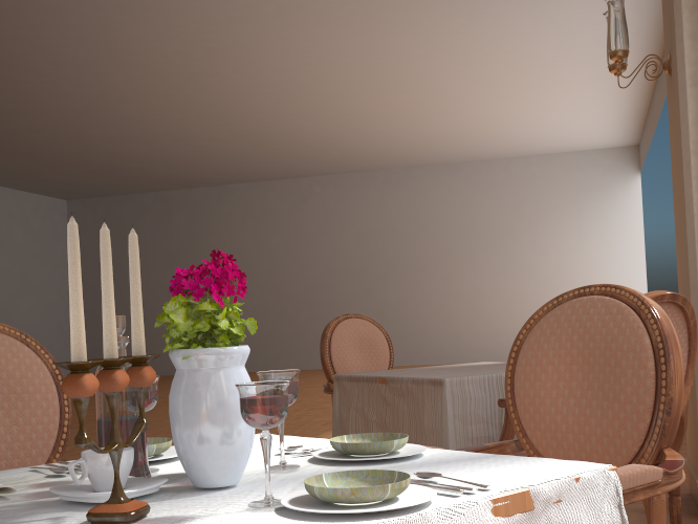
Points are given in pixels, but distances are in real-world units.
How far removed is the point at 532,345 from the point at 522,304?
652 inches

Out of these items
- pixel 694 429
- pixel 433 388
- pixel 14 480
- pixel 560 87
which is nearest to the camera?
pixel 14 480

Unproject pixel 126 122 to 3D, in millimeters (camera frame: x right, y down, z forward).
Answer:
(-3240, -2028, 13639)

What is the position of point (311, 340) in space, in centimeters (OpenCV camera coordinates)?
(-77, 162, 1923)

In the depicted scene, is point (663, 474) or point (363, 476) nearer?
point (363, 476)

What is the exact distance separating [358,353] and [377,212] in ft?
48.2

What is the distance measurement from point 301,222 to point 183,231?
2.66 metres

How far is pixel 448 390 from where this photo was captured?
123 inches

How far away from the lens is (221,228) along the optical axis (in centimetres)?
1987

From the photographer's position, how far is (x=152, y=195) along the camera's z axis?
66.7ft

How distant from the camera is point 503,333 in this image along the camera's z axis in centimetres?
1824

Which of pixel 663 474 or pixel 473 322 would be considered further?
pixel 473 322

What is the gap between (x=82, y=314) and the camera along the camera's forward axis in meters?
0.93

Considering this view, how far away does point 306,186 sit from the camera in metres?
19.4

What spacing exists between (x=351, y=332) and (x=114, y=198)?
17045 mm

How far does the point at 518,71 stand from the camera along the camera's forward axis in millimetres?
12046

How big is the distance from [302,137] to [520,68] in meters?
4.61

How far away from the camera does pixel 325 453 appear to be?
138 cm

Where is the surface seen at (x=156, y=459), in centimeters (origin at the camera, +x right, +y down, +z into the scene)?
(-29, 30, 139)

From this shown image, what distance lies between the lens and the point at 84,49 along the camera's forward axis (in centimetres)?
1017

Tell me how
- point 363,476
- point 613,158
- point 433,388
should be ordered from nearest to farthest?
point 363,476, point 433,388, point 613,158

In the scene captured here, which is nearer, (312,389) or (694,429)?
(694,429)

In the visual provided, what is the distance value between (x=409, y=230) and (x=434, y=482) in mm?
17765
